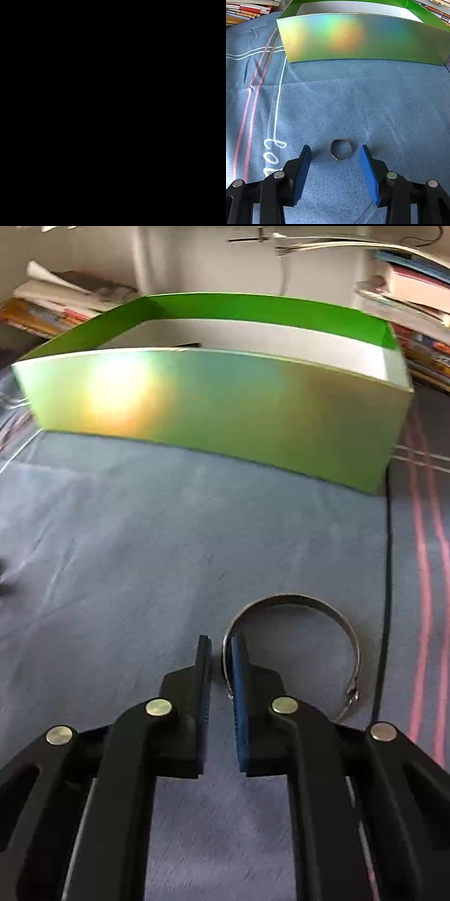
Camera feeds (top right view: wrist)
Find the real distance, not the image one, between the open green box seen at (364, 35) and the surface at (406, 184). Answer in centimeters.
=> 16.7
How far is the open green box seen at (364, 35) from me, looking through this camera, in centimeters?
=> 16.0
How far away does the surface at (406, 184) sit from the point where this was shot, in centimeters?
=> 6.6
